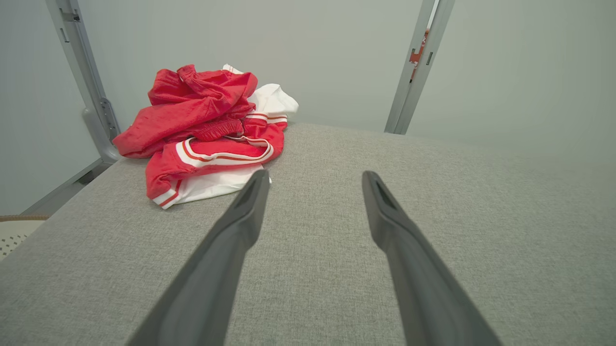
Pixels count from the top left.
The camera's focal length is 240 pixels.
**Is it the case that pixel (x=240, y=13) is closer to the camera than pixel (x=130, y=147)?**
no

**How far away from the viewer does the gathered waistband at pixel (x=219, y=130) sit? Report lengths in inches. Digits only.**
12.8

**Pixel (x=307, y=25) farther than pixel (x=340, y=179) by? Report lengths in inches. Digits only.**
13.0

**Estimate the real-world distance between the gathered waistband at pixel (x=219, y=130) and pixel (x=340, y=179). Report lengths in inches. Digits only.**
7.1

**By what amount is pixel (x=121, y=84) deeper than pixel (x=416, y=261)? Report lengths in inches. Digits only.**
27.7

